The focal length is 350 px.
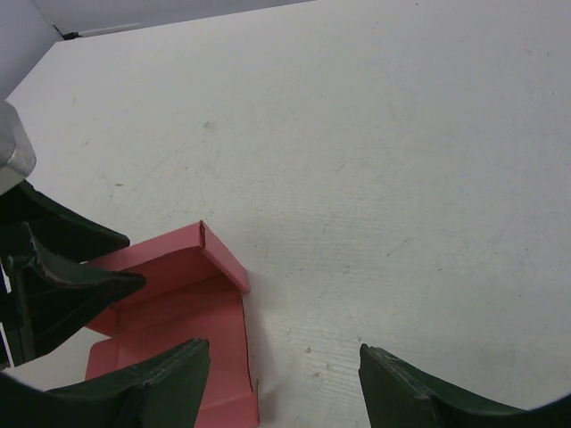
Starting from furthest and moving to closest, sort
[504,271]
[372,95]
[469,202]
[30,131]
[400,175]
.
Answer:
[30,131]
[372,95]
[400,175]
[469,202]
[504,271]

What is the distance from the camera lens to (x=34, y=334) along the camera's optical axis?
0.631ft

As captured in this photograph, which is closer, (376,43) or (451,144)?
(451,144)

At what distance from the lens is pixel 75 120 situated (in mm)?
506

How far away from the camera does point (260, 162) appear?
0.353m

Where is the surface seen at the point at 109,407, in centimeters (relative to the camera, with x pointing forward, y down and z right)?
(6.6, 3.7, -3.3)

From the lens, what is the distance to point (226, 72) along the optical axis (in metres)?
0.453

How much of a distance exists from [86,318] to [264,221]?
0.507ft

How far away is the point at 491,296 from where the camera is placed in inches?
9.00

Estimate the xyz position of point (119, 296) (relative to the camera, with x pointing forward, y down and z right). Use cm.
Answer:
(23.5, 5.6, -11.1)

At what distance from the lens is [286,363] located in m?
0.246

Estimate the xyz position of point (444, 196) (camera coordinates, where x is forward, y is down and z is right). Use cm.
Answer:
(27.5, -1.3, 12.7)

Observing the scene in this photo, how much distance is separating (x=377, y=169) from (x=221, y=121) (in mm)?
194

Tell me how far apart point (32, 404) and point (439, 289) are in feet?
0.790

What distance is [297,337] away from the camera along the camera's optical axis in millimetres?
253

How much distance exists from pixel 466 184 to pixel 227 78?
0.312 metres

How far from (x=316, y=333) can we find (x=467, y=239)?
0.421 feet

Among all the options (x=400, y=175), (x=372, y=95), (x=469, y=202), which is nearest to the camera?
(x=469, y=202)

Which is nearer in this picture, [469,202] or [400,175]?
[469,202]

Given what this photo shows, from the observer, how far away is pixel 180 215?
34.8cm

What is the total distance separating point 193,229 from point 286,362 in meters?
0.114

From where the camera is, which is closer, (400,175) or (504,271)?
(504,271)

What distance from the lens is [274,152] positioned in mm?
355
